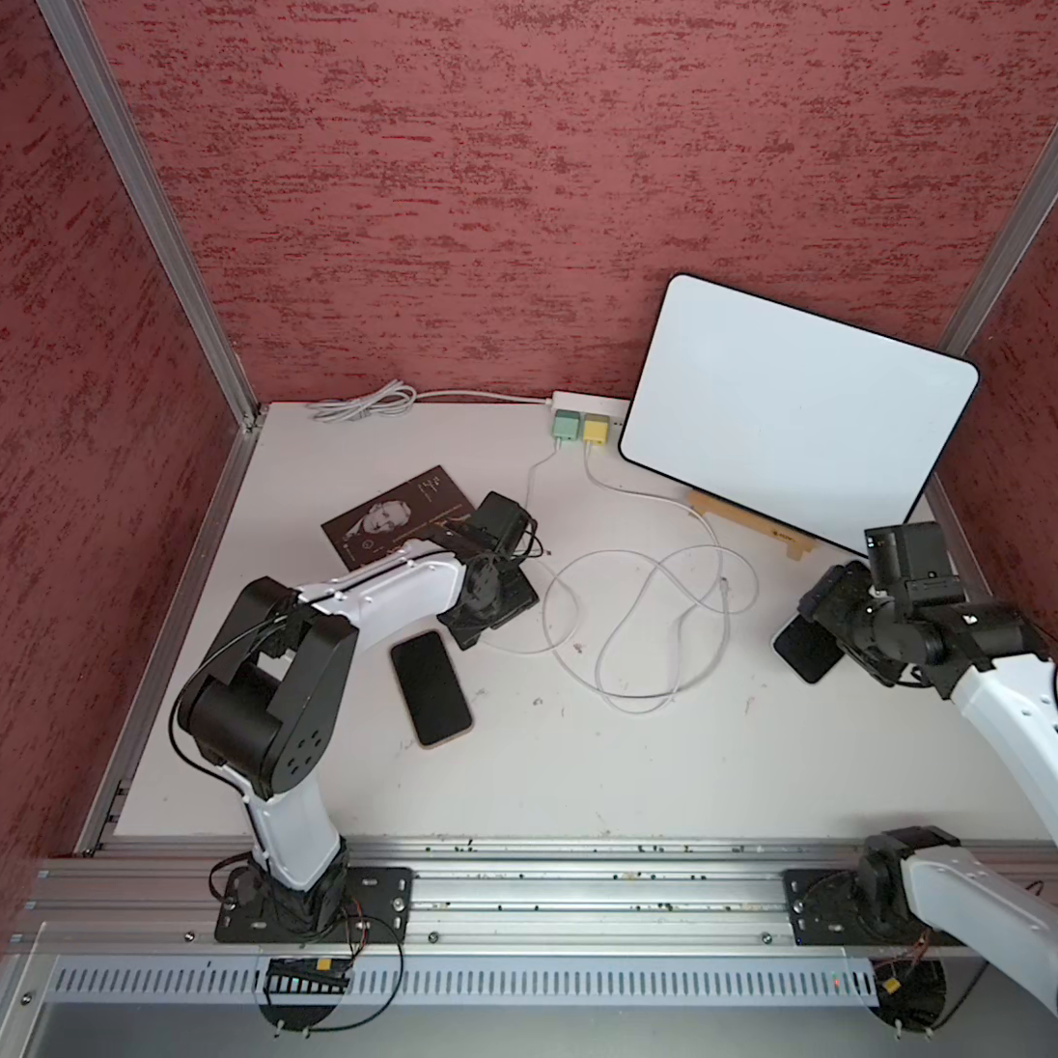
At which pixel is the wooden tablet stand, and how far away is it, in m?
(799, 543), 1.011 m
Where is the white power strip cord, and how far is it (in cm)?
(390, 399), 122.0 cm
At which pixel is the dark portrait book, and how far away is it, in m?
(431, 501), 1.089 m
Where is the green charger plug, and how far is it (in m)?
(566, 423), 1.182 m
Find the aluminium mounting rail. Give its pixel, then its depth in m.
(208, 897), 0.742 m
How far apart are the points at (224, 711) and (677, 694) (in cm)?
57.7
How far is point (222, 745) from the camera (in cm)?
48.1
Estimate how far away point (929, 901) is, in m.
0.615
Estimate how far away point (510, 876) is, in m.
0.782
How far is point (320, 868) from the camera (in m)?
0.637
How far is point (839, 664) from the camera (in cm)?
80.2
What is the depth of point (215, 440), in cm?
117.8
